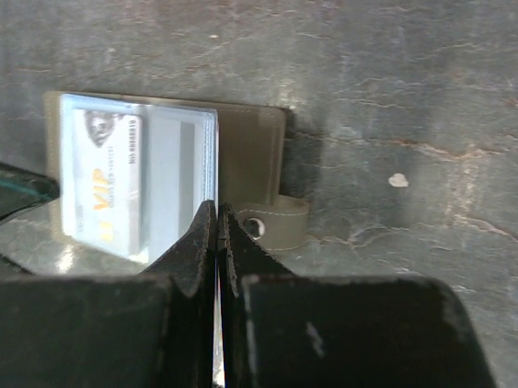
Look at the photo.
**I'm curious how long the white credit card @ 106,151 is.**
around 8.7 cm

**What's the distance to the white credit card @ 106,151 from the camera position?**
around 21.0 cm

